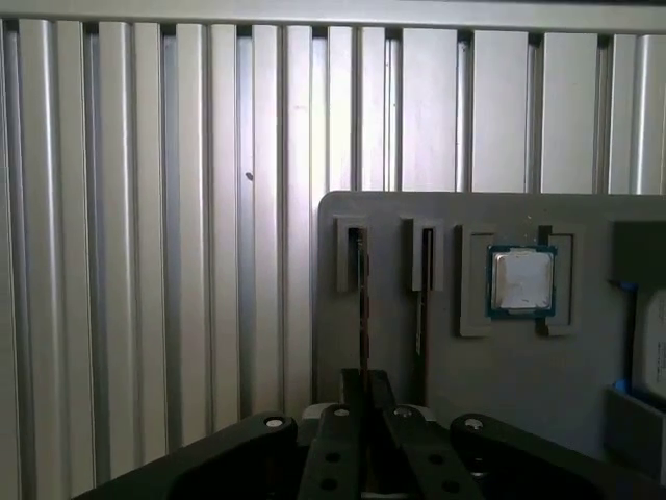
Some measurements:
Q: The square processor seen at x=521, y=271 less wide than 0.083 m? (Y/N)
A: Y.
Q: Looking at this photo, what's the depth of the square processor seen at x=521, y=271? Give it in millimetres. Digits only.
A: 207
